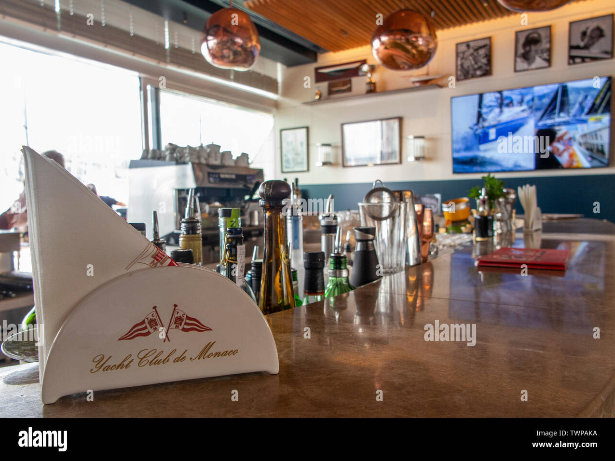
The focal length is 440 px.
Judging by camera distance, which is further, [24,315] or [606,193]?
[606,193]

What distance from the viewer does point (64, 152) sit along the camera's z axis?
464cm

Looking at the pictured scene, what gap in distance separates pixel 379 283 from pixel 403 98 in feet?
19.8

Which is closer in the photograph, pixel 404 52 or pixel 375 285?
pixel 375 285

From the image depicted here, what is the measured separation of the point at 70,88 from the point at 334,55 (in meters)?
4.13

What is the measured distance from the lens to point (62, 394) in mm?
440

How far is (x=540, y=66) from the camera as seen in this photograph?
5643 millimetres

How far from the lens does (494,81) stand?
5983mm

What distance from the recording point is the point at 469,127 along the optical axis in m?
6.11

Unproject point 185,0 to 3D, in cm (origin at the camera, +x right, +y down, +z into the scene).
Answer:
(-140, -265, 509)

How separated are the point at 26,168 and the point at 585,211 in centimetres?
633

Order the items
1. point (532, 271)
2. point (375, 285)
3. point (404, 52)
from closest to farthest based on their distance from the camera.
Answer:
point (375, 285) < point (532, 271) < point (404, 52)

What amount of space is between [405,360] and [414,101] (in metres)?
6.54

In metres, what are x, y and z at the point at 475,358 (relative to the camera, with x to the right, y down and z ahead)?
(0.21, 0.16, 0.56)

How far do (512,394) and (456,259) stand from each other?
123cm

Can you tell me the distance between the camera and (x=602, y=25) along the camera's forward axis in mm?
5279

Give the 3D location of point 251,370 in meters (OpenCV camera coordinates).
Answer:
(-0.06, 0.16, 0.50)

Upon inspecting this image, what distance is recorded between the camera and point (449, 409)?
0.41 m

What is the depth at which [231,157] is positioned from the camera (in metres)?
4.27

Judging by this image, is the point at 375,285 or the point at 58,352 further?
the point at 375,285

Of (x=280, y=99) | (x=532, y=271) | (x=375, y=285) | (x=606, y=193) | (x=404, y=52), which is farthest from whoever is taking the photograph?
(x=280, y=99)

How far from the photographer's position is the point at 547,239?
2.28 m

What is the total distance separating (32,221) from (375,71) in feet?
22.9
